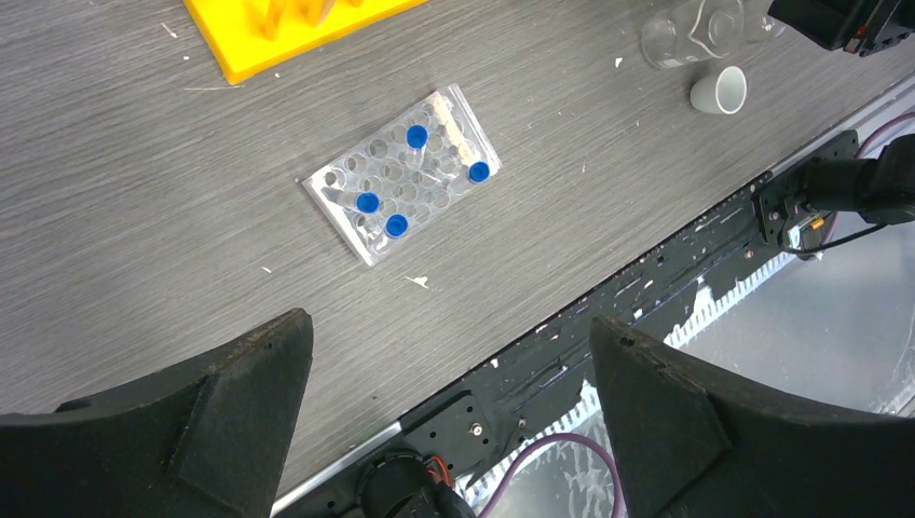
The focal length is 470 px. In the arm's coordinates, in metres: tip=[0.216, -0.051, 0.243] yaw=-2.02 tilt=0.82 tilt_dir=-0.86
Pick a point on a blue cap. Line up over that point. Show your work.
Blue cap: pixel (421, 139)
Spot straight below the gripper: (335, 246)
Gap right in the picture ≈ 0.043 m
Gap up in the picture ≈ 0.074 m
Picture right, in the arm's axes = (cos(yaw), sin(yaw)) = (cos(-2.02), sin(-2.02)) = (-0.434, -0.901)
Picture up, in the arm's axes = (-sin(yaw), cos(yaw)) = (0.901, -0.434)
Move = gap right × picture right + gap up × picture up = 0.043 × (-0.434, -0.901) + 0.074 × (0.901, -0.434) = (0.048, -0.071) m
Goal = tip + move = (0.216, -0.051) + (0.048, -0.071) = (0.264, -0.122) m
Distance to move = √(0.048² + (-0.071)²) = 0.086 m
Lined up before moving (within 0.02 m)? 0.086 ≥ 0.02, so no
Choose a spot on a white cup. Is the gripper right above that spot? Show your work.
White cup: pixel (719, 92)
Spot straight below the gripper: (335, 246)
Gap right in the picture ≈ 0.367 m
Gap up in the picture ≈ 0.141 m
Picture right, in the arm's axes = (cos(yaw), sin(yaw)) = (cos(-2.02), sin(-2.02)) = (-0.434, -0.901)
Picture up, in the arm's axes = (-sin(yaw), cos(yaw)) = (0.901, -0.434)
Move = gap right × picture right + gap up × picture up = 0.367 × (-0.434, -0.901) + 0.141 × (0.901, -0.434) = (-0.032, -0.392) m
Goal = tip + move = (0.216, -0.051) + (-0.032, -0.392) = (0.184, -0.443) m
Distance to move = √((-0.032)² + (-0.392)²) = 0.393 m
Lined up (within 0.02 m)? 0.393 ≥ 0.02, so no
